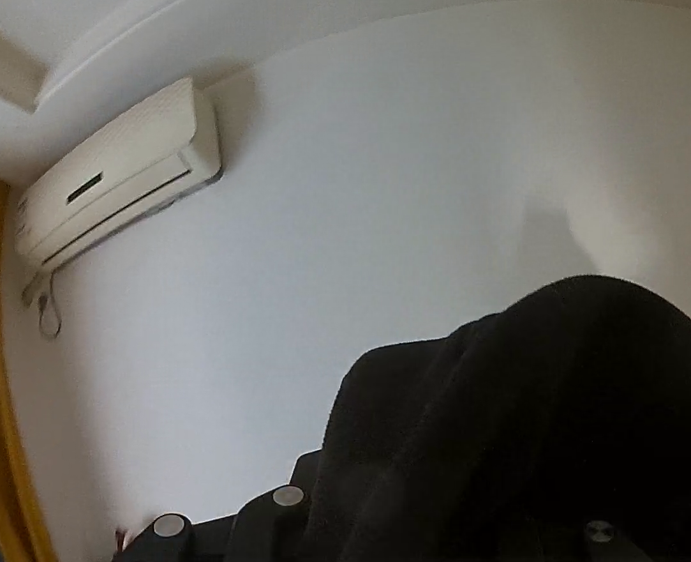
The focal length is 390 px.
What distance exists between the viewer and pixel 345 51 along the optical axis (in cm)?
92.2

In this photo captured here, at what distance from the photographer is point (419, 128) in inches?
33.88

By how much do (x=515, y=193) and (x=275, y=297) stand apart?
0.588 meters

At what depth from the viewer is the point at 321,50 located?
93.5cm

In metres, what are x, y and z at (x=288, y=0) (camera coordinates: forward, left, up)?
(0.794, 0.162, 0.706)

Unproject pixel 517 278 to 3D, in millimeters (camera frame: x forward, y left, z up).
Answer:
(786, -368, 10)

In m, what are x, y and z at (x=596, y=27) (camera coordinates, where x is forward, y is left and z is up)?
(0.819, -0.726, 0.798)

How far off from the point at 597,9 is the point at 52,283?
1955mm

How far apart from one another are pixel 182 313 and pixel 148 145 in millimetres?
416

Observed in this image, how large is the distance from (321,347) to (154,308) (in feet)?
1.516

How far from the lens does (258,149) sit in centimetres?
92.2

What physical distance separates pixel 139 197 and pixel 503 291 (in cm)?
90.3

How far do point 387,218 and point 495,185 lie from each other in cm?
25.6

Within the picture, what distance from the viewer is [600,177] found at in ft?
2.543

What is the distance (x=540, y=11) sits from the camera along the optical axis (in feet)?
2.801

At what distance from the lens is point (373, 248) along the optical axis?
0.844m

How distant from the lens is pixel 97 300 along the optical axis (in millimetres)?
975

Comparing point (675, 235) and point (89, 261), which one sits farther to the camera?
point (89, 261)

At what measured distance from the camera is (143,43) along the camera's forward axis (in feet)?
2.517
